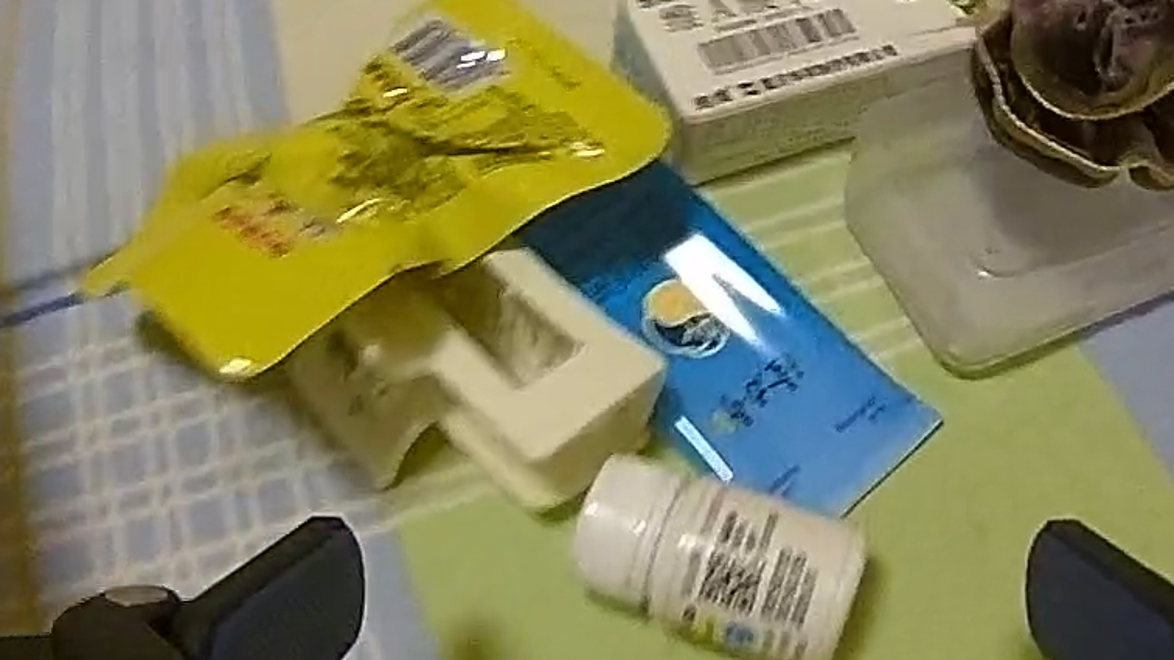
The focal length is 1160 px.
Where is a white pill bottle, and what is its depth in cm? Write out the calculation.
Position in the image: (721, 566)
Edge pixels: (574, 518), (853, 611)
Span in pixels = √((853 − 574)² + (611 − 518)²) = 294 px
Real span ≈ 4.9 cm
Depth = focal length × real span ÷ span in pixels = 1160 × 4.9 ÷ 294 = 19.3 cm
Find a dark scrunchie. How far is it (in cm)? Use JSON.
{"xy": [1109, 76], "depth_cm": 21.7}
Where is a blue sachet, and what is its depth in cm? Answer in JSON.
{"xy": [752, 379], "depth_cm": 23.0}
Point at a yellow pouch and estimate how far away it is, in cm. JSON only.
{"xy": [379, 177], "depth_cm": 20.9}
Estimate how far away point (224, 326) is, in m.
0.17
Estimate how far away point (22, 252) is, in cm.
23.8
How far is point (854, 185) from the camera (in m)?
0.27
